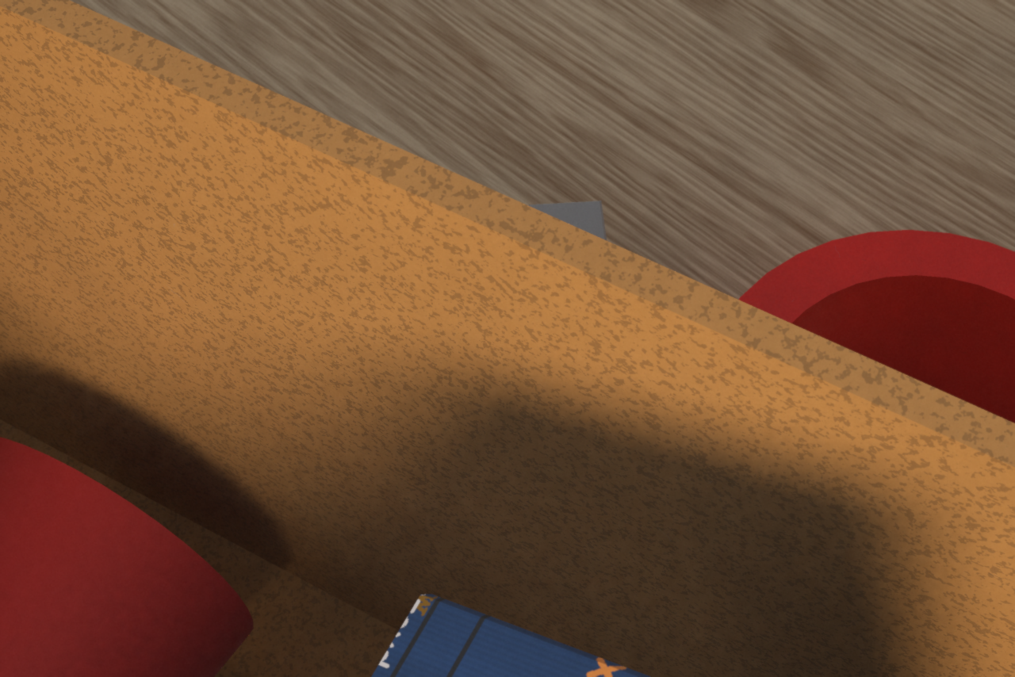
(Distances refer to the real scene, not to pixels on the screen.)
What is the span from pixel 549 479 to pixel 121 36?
0.288ft

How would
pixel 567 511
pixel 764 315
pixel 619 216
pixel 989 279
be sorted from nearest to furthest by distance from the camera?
pixel 764 315, pixel 567 511, pixel 989 279, pixel 619 216

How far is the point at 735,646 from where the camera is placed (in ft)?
0.794

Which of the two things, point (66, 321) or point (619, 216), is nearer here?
point (66, 321)

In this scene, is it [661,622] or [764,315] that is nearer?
[764,315]

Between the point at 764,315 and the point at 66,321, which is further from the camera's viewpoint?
the point at 66,321

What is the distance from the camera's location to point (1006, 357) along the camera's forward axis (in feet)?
1.101

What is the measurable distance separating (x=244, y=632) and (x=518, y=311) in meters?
0.131

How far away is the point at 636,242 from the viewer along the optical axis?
0.383 metres

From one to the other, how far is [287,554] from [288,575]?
12 millimetres

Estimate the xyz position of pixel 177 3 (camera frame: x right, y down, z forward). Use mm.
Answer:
(-92, -93, 421)

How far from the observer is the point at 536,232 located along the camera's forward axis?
17.8cm

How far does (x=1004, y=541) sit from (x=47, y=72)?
13.6 cm

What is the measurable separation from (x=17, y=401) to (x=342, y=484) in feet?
0.326

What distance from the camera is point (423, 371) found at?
0.218 metres

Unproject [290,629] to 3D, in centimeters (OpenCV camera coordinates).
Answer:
(-4.7, 6.3, 32.7)

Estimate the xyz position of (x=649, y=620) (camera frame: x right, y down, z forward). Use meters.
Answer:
(0.023, 0.047, 0.251)

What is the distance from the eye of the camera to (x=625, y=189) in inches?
15.42

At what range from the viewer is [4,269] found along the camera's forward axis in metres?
0.270

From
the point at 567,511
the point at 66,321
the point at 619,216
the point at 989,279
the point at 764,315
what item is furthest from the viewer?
the point at 619,216

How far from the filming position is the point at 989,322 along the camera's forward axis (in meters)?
0.330

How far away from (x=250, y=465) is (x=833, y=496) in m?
0.135

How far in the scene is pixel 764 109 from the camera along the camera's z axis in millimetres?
406
